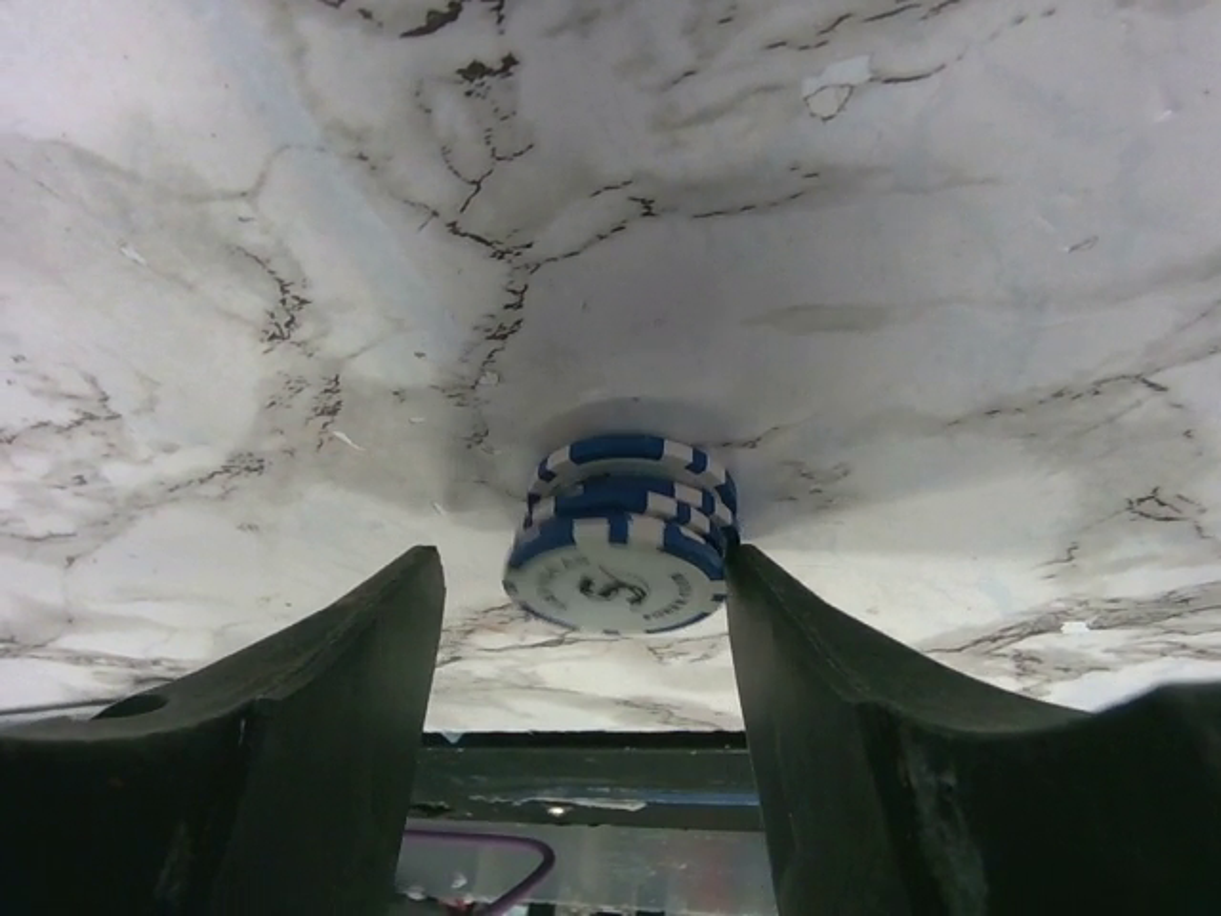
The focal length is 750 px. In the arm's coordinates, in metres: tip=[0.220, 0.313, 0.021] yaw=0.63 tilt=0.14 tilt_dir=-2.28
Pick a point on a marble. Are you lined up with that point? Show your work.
Marble: pixel (346, 252)
Going straight down, the gripper lands at: (585, 560)
Gap right in the image ≈ -0.032 m
Gap up in the image ≈ 0.066 m
Image right, in the arm's axes = (cos(yaw), sin(yaw)) = (cos(0.63), sin(0.63)) = (0.808, 0.589)
Image up, in the arm's axes = (-sin(yaw), cos(yaw)) = (-0.589, 0.808)
Move = gap right · image right + gap up · image up = -0.032 · (0.808, 0.589) + 0.066 · (-0.589, 0.808) = (-0.065, 0.034) m
New position = tip + move = (0.220, 0.313) + (-0.065, 0.034) = (0.155, 0.347) m
Length of the move = √((-0.065)² + 0.034²) = 0.073 m
Lined up (within 0.02 m)? 0.073 ≥ 0.02, so no
